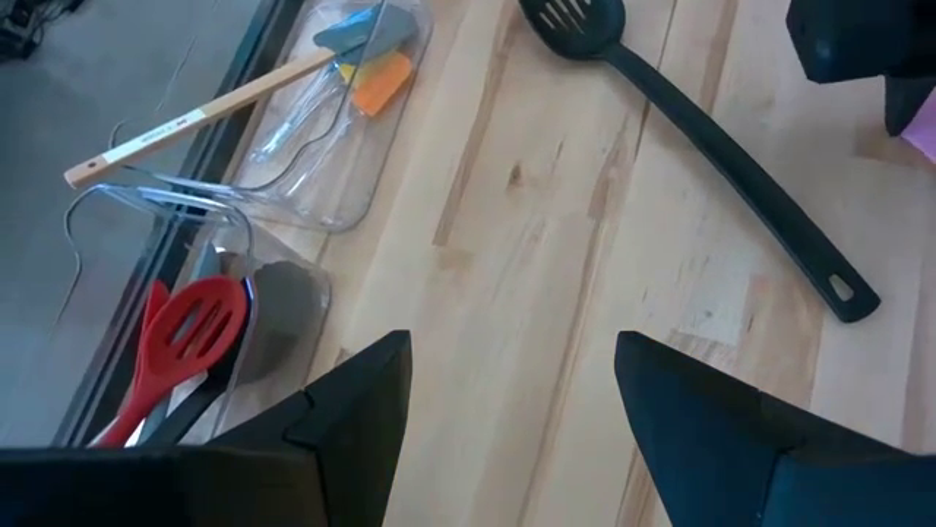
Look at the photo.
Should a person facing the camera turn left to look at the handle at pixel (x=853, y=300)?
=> Yes
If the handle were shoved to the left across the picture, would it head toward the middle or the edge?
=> The middle
